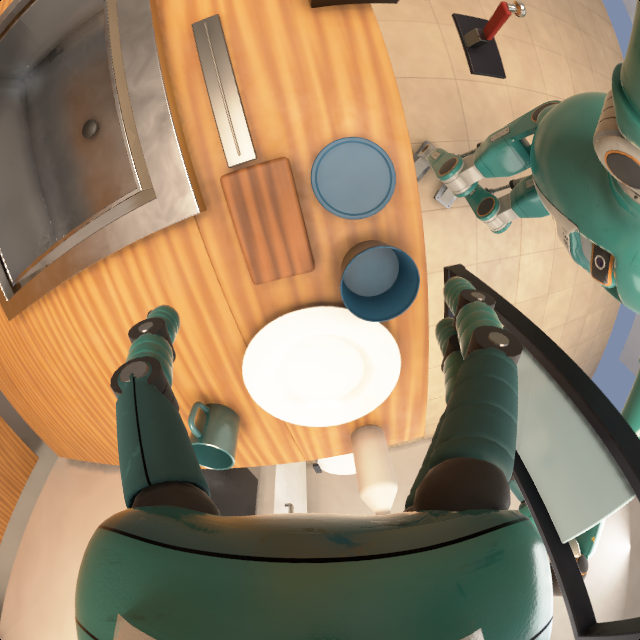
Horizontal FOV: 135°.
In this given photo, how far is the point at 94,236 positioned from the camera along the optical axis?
10.63 inches

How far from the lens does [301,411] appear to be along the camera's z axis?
458 millimetres

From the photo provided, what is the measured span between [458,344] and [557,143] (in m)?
0.507

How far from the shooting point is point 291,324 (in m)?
0.366

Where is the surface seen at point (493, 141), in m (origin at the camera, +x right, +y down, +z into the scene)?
(0.457, -0.470, 0.506)

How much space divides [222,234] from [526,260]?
1.705 m

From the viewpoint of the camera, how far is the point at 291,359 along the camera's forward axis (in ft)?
1.349

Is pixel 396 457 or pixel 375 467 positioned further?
pixel 396 457

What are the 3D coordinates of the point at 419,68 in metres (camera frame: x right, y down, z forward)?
(0.447, -1.131, 0.793)

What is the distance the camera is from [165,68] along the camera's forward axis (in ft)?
0.611

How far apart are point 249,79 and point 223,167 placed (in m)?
0.115

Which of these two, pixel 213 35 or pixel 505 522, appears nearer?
pixel 505 522

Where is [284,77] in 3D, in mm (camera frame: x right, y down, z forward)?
(-40, -275, 221)

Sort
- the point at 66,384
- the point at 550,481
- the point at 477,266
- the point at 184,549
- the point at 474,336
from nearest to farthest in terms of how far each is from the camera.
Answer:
the point at 184,549, the point at 474,336, the point at 550,481, the point at 66,384, the point at 477,266

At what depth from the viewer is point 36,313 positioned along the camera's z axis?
0.341 metres

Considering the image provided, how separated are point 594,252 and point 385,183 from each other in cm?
38.3

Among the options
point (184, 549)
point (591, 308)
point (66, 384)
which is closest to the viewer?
point (184, 549)

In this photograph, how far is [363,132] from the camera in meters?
0.261

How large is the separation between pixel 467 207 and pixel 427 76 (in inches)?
26.81

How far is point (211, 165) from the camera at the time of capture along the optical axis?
0.884 ft

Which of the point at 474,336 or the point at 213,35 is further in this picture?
the point at 213,35

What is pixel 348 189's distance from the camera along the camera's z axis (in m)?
0.290

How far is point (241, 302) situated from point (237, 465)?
447 mm
